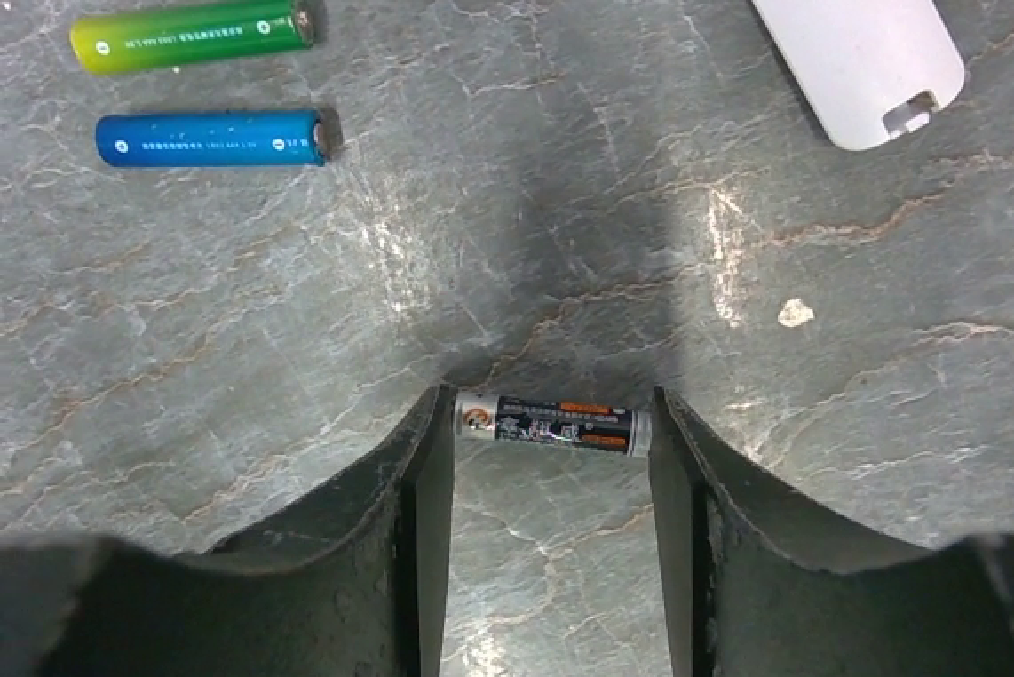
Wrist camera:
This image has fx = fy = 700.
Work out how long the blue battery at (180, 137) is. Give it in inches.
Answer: roughly 1.7 in
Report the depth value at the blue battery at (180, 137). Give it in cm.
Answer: roughly 13.1 cm
